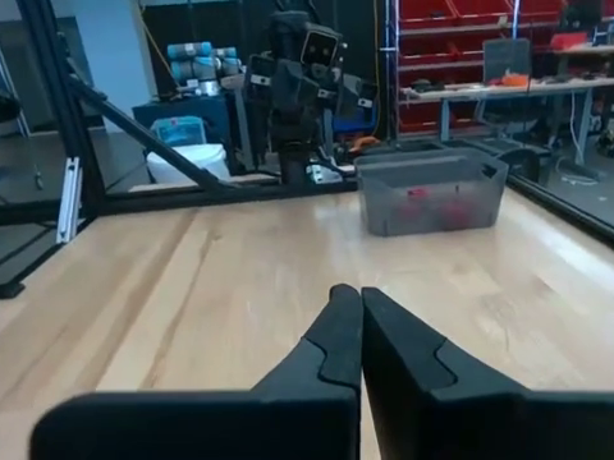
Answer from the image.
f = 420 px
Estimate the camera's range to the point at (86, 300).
47.3 cm
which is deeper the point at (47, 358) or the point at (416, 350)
the point at (47, 358)
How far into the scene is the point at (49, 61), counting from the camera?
65.8 cm
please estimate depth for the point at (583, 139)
320.0 cm
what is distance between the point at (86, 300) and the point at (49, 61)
41.9 cm
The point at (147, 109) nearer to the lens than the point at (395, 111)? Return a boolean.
true
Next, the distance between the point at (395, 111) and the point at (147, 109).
196.1 cm
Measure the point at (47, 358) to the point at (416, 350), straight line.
41.4 cm
